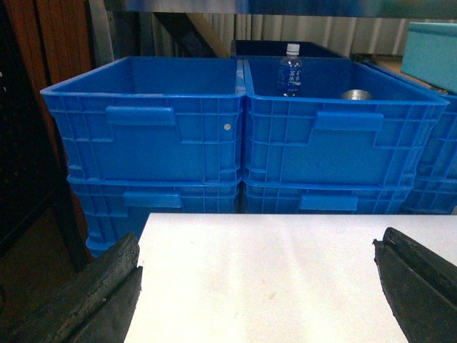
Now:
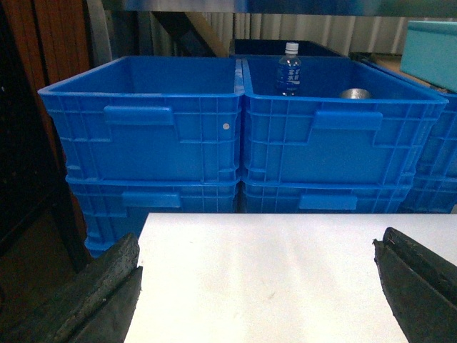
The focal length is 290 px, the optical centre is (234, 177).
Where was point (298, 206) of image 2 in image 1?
[298, 206]
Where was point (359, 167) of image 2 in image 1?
[360, 168]
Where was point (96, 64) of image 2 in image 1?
[97, 64]
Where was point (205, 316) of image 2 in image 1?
[206, 315]
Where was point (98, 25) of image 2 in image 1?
[100, 25]
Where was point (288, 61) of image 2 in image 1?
[289, 62]
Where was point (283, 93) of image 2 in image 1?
[284, 94]
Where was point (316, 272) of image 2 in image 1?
[317, 273]
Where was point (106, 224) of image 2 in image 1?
[107, 224]
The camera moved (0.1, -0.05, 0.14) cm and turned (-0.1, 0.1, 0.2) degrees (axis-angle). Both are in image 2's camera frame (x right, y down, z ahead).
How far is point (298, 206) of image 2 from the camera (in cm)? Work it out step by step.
In image 1: (298, 206)
Lens distortion: small
With the camera's turn undone = (298, 206) rotated by (0.1, -0.1, -0.2) degrees = (298, 205)
Parallax in y = 205 - 206 = -1 px, too small to triangulate
Depth ≈ 53.2 cm
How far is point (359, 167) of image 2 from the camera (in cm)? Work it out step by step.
In image 1: (360, 168)
Lens distortion: small
With the camera's turn undone = (360, 168) rotated by (0.1, -0.1, -0.2) degrees = (359, 167)
Parallax in x = 359 - 359 = 0 px, too small to triangulate
Depth ≈ 50.2 cm
